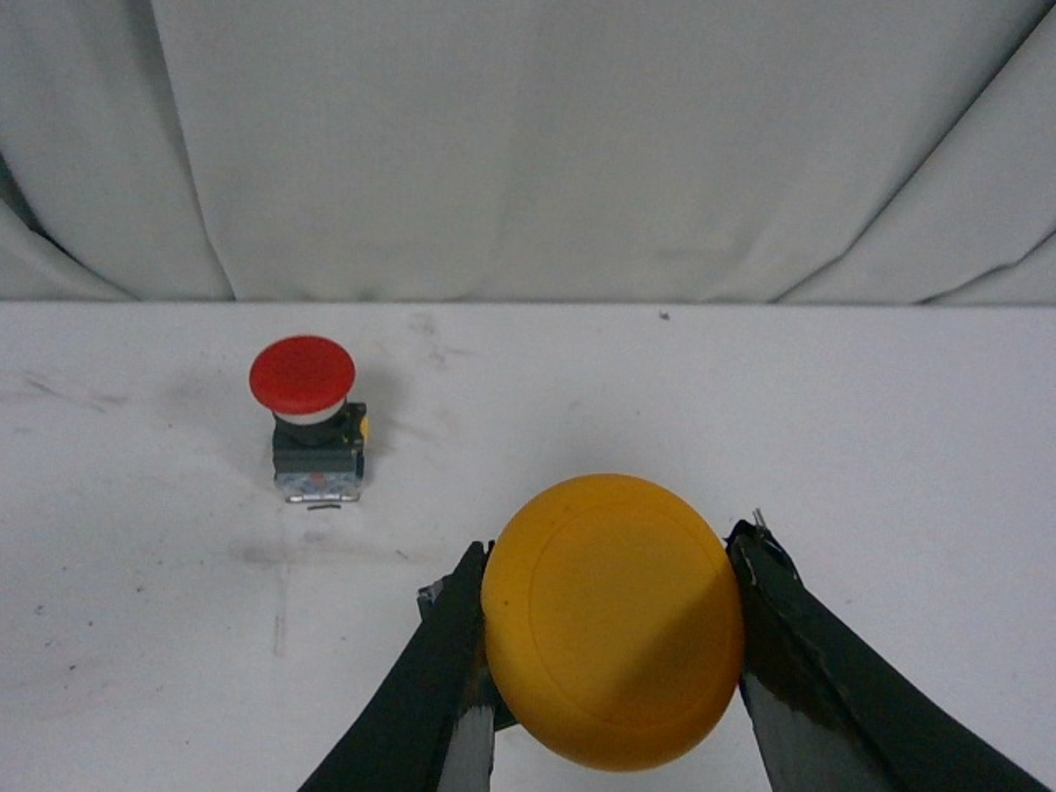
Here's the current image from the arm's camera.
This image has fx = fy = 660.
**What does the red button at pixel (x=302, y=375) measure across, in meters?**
0.038

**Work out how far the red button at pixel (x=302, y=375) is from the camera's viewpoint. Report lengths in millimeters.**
245

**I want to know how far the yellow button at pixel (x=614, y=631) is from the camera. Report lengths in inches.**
3.1

